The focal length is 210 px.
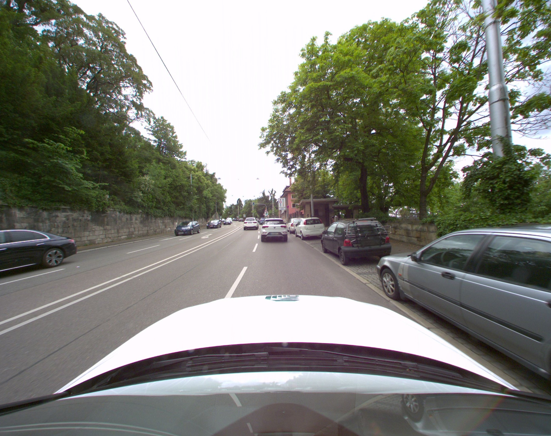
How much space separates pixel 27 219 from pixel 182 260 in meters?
8.84

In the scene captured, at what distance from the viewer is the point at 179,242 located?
1472cm

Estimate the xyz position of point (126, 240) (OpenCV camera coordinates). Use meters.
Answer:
(-12.54, 1.88, 16.92)

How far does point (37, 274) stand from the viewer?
21.2ft

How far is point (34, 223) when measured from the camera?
404 inches

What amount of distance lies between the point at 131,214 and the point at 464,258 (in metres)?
21.4

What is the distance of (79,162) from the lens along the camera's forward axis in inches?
441

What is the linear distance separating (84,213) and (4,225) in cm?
411

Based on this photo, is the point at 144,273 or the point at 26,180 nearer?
the point at 144,273

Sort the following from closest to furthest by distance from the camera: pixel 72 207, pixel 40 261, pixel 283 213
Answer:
pixel 40 261
pixel 72 207
pixel 283 213

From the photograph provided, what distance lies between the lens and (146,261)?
809 centimetres

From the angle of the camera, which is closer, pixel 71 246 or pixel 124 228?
pixel 71 246

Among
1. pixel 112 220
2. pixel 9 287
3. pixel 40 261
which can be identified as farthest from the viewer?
pixel 112 220

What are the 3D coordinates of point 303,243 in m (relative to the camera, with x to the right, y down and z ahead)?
(1.46, 1.60, 12.47)

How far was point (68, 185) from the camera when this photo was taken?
11634mm

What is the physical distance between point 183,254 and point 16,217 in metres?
8.09

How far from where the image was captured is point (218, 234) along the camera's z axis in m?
21.6

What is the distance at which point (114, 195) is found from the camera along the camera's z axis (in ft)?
57.3

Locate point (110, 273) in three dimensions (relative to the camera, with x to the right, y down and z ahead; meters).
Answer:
(-5.11, 1.68, 6.24)

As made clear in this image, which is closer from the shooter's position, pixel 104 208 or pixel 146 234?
pixel 104 208

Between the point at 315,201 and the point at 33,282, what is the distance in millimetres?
22379

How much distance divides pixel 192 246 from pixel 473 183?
1275cm

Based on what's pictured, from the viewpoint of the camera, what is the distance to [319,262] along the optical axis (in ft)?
23.7
